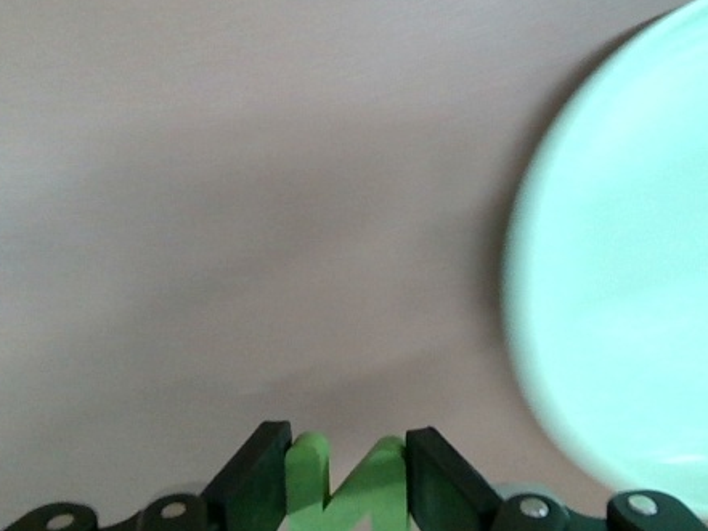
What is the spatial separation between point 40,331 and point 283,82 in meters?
0.13

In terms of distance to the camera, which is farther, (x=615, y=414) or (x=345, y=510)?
(x=615, y=414)

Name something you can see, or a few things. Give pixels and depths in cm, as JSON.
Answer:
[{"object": "green letter", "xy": [342, 501], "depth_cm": 15.0}]

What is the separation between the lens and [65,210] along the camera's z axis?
225mm

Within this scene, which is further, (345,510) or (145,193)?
(145,193)

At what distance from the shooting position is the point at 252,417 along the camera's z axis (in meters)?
0.25

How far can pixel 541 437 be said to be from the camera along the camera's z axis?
9.89 inches

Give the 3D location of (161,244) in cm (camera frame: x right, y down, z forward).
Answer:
(-6.9, -0.8, 22.8)

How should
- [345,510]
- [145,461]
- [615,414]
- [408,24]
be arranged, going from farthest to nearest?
[145,461] → [615,414] → [408,24] → [345,510]

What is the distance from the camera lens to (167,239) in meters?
0.23

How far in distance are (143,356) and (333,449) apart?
0.08 meters

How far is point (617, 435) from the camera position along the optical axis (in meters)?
0.23

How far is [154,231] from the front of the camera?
22.7cm

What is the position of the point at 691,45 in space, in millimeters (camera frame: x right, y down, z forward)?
(116, -75, 201)

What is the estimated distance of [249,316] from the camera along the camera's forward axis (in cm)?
23.6

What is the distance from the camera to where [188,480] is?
256 millimetres

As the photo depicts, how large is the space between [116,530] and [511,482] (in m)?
0.18

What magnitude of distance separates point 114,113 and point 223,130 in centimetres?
3.7
